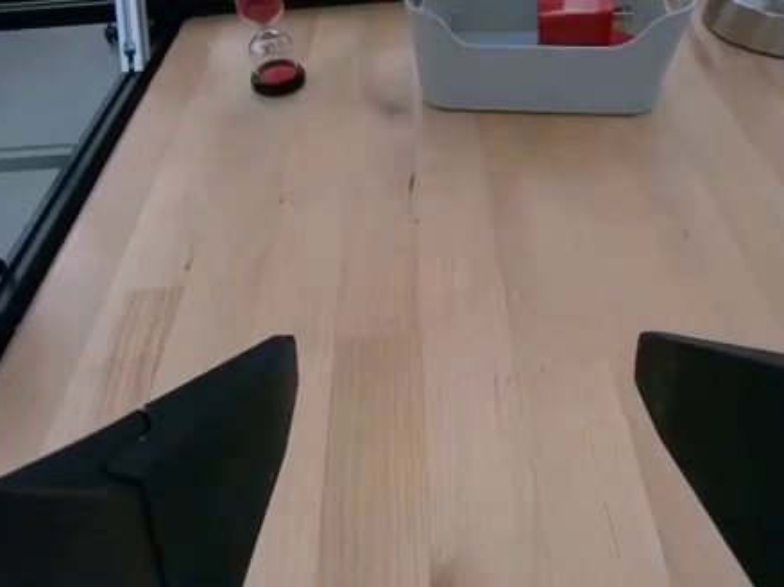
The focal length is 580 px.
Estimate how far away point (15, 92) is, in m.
2.10
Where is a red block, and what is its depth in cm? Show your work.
Location: (575, 11)
Edges: (537, 17), (613, 17)
Size in pixels = 613 - 537 = 76 px
Actual size ≈ 5.3 cm
Depth = focal length * actual size / size in pixels = 580 * 5.3 / 76 = 40.4 cm
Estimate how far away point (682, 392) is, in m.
0.09
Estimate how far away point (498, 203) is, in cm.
37.8
